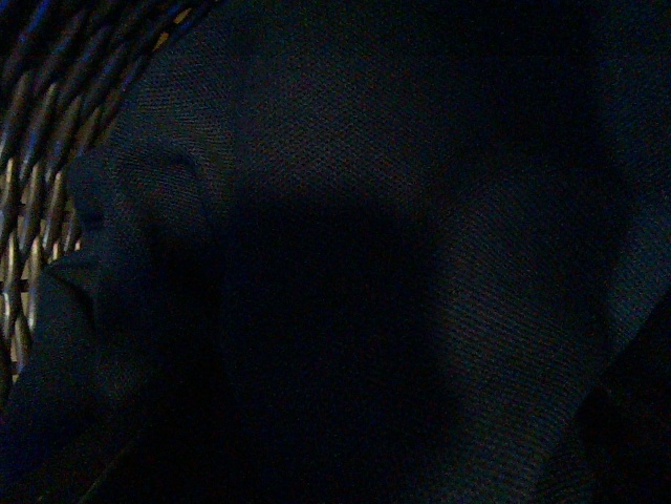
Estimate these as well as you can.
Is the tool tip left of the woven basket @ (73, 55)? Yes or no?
no
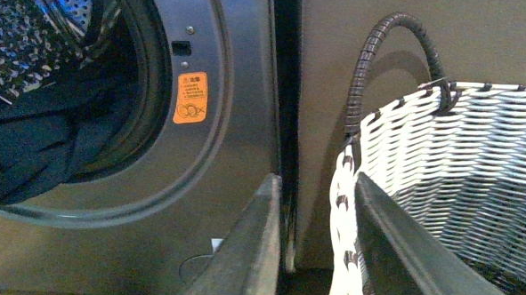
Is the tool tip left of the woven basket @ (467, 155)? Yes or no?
yes
